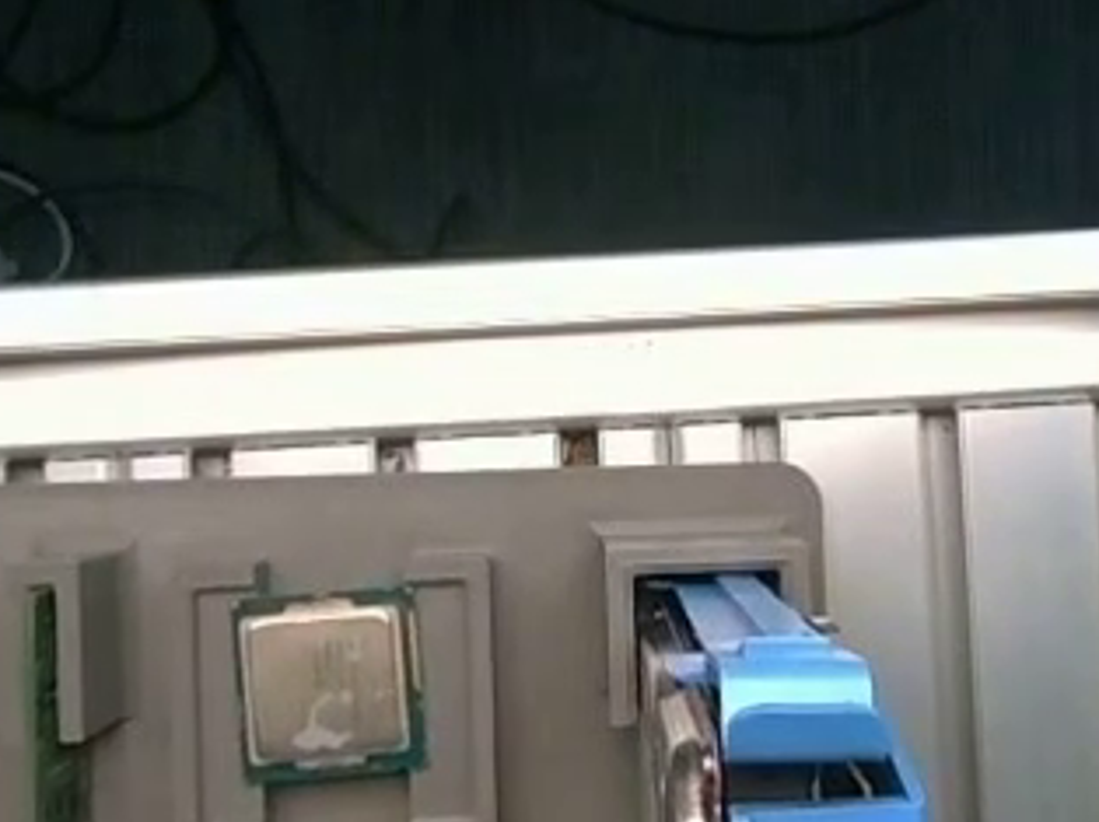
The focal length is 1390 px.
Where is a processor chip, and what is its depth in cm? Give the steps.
Position in the image: (330, 704)
Edges: (321, 598), (333, 773)
Size in the image = √((333 − 321)² + (773 − 598)²) = 175 px
Actual size ≈ 3.6 cm
Distance from the camera = focal length × actual size ÷ size in the image = 1390 × 3.6 ÷ 175 = 28.6 cm
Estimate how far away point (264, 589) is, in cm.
28.6
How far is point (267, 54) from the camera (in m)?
1.13
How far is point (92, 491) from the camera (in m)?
0.29
